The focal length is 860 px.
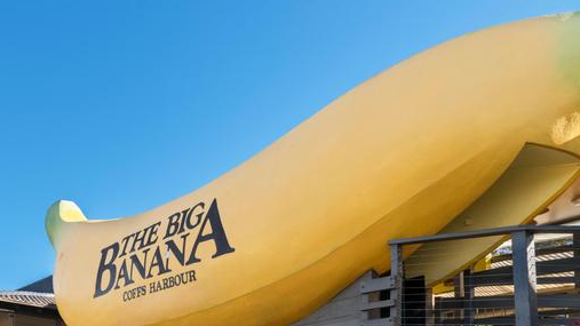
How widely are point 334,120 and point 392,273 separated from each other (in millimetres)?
1568

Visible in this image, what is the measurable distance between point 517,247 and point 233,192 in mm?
3181

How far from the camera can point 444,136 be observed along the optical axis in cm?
737

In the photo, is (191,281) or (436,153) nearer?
(436,153)

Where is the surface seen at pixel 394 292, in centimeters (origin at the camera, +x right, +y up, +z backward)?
(92, -115, -757)

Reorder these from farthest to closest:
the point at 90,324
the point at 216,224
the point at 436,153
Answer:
the point at 90,324
the point at 216,224
the point at 436,153

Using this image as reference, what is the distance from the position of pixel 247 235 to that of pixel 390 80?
209 centimetres

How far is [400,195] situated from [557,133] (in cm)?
143

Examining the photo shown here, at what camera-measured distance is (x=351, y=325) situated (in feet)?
26.2

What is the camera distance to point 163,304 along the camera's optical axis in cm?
939

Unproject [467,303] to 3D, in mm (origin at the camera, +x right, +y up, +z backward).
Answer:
(1953, -1550, -9399)

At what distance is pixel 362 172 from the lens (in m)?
7.69

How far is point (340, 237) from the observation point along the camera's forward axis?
7.81m

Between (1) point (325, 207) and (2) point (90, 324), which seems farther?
(2) point (90, 324)

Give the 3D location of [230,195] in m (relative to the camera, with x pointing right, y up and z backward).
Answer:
(-0.62, -0.34, -8.97)

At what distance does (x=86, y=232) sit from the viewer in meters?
11.7

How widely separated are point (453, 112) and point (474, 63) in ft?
1.56

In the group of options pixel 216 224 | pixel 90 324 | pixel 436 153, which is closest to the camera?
pixel 436 153

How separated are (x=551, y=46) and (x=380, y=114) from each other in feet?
5.21

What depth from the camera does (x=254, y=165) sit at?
886 centimetres

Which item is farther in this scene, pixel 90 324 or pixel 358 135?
pixel 90 324

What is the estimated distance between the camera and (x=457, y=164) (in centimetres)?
737

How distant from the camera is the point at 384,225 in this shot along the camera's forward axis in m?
7.68
